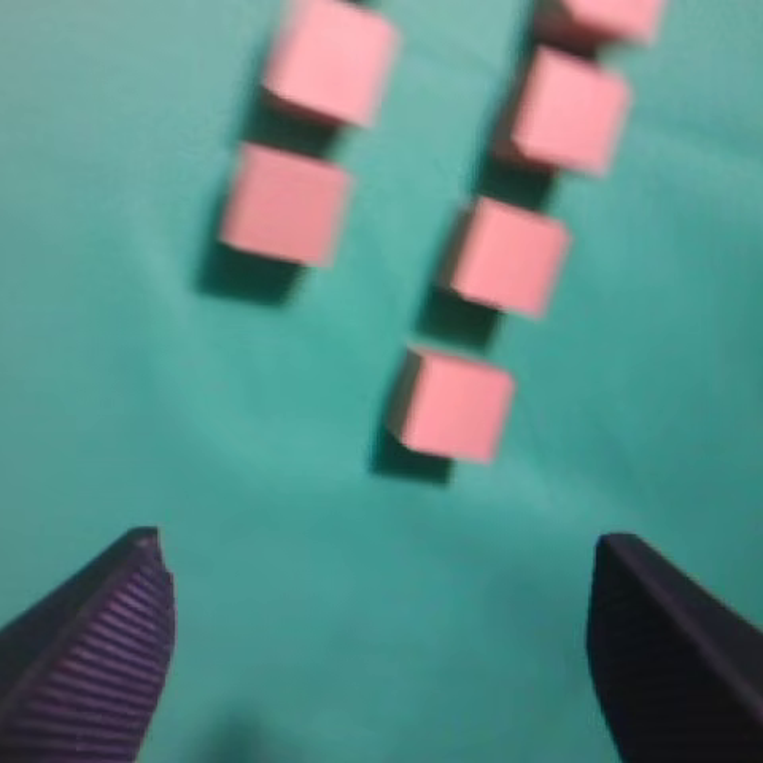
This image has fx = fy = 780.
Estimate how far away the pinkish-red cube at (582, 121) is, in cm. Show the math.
Physical span: about 3.4 cm
Edges: (518, 100), (619, 134)
Span in pixels = sqrt((619 - 518)^2 + (134 - 100)^2) = 107 px
Depth = focal length * physical span / span in pixels = 780 * 3.4 / 107 = 24.8 cm
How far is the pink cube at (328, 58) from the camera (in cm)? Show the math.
Physical span: about 3.3 cm
Edges: (277, 43), (386, 77)
Span in pixels = sqrt((386 - 277)^2 + (77 - 43)^2) = 114 px
Depth = focal length * physical span / span in pixels = 780 * 3.3 / 114 = 22.6 cm
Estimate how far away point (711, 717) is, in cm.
8.1
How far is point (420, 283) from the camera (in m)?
0.273
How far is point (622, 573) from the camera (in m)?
0.104
